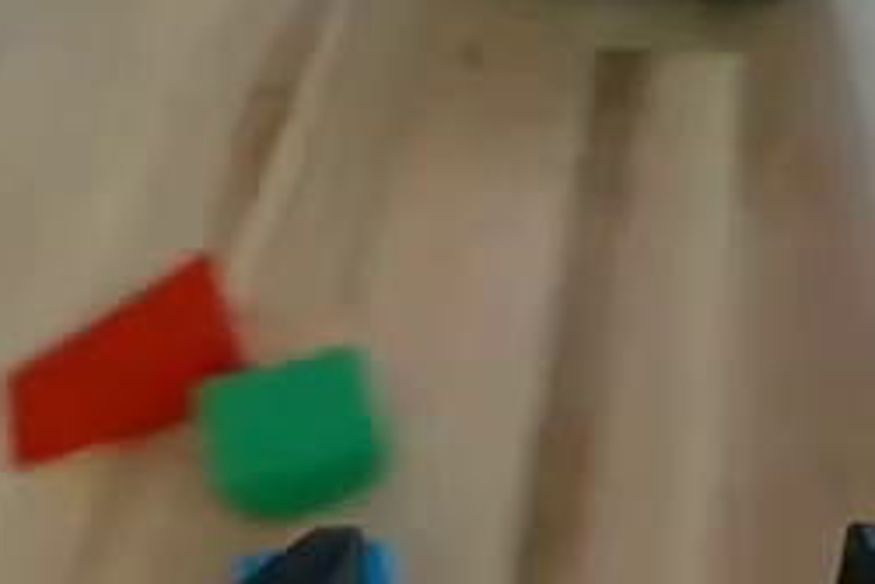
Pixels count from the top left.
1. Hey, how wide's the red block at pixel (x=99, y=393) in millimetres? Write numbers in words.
Thirty millimetres.
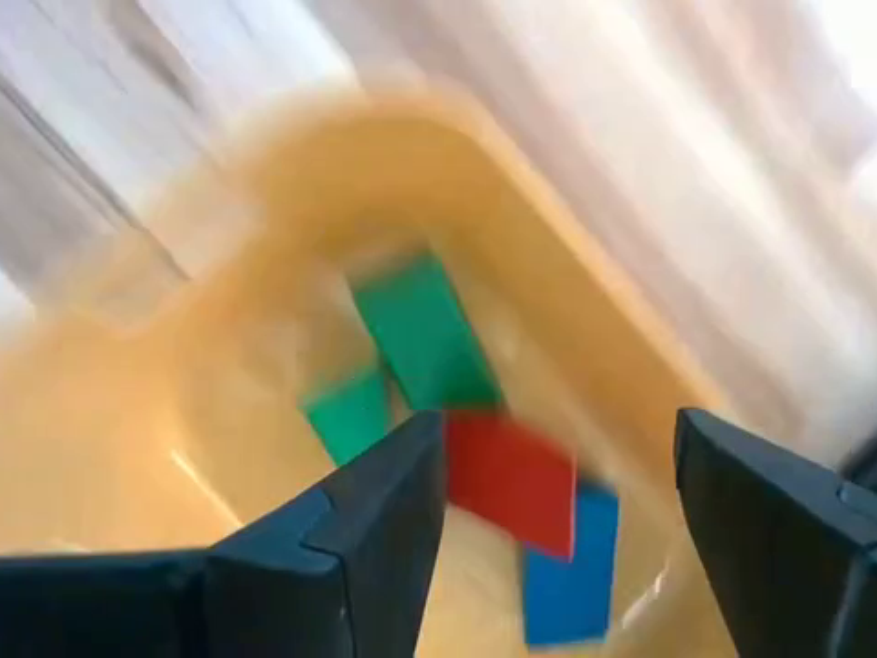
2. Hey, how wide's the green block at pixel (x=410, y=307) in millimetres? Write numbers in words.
Twenty-eight millimetres.
